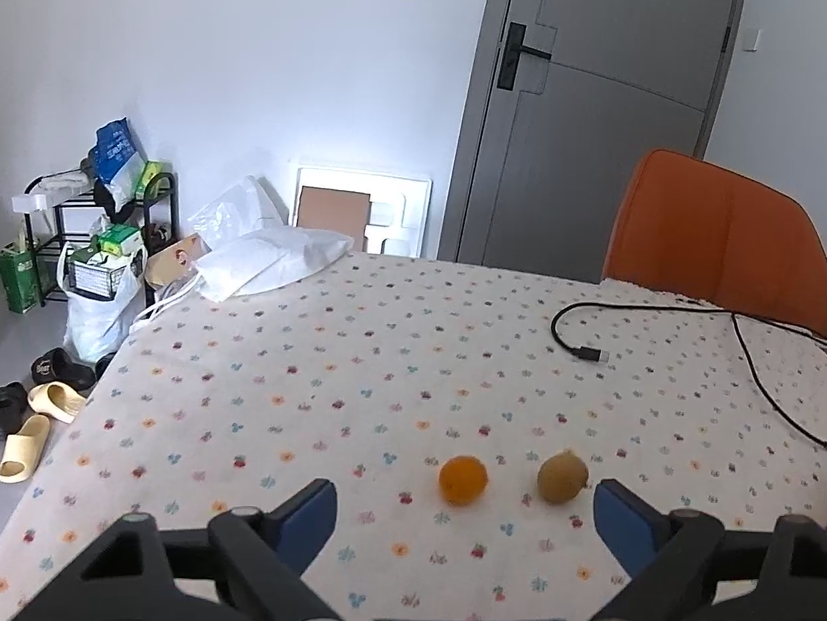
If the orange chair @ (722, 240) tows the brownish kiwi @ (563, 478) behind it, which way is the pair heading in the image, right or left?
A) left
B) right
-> B
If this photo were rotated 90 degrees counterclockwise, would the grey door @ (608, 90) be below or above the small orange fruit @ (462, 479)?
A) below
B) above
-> B
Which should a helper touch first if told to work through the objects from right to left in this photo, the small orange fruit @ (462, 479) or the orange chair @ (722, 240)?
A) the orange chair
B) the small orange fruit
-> A
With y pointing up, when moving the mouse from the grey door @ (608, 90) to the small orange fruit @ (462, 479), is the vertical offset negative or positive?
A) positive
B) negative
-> B
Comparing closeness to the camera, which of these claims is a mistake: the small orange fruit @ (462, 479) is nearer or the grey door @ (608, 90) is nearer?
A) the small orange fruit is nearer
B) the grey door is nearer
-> B
